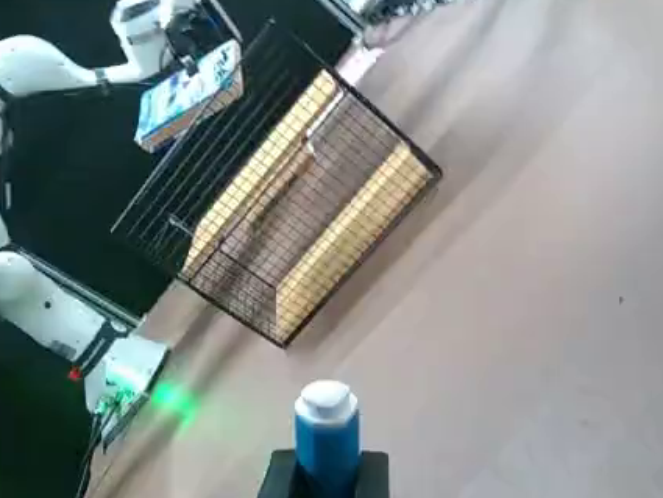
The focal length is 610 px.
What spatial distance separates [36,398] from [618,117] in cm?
116.8

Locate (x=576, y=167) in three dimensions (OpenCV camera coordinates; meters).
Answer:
(0.199, -0.066, 0.481)

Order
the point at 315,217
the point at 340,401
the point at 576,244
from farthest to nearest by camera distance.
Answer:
the point at 315,217 > the point at 576,244 > the point at 340,401

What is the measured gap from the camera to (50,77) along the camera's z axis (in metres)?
1.082

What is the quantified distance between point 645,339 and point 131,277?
169.9 cm

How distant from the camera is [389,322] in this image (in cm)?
58.1

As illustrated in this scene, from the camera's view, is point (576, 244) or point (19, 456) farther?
point (19, 456)

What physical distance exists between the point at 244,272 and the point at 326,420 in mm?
802

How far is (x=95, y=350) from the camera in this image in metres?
1.204

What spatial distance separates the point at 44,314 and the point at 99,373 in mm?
155

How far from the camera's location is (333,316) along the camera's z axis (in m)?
0.705

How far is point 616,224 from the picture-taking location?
0.401m

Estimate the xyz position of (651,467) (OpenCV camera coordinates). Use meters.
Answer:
(0.153, 0.104, 0.275)

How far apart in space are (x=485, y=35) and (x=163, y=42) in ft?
1.641

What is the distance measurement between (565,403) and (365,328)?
0.956 feet

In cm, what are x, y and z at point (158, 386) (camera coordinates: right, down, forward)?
(-34.5, 27.6, 122.1)

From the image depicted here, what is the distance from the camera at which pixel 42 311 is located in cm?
116.3

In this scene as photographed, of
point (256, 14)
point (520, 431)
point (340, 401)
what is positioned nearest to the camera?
point (340, 401)

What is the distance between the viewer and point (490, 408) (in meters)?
0.392

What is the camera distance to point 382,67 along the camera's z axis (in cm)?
132.9

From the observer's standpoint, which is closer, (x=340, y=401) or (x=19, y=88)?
(x=340, y=401)

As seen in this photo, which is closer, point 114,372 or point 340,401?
point 340,401

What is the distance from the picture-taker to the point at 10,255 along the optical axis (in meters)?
1.165
